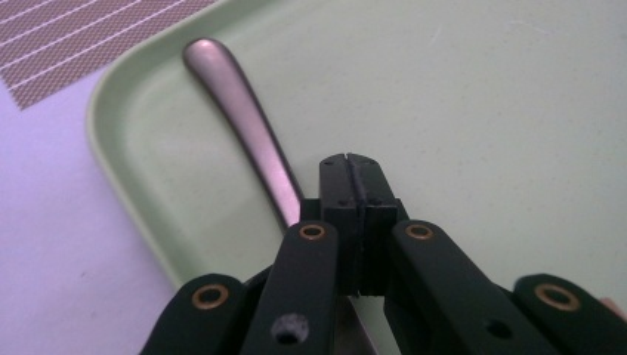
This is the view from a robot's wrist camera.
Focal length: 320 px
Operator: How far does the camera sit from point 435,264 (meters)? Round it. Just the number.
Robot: 0.06
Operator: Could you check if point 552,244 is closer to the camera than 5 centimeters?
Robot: no
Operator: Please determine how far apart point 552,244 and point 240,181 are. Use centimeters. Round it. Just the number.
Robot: 11
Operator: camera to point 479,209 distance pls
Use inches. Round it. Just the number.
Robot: 4
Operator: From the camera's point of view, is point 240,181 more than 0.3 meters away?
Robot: no
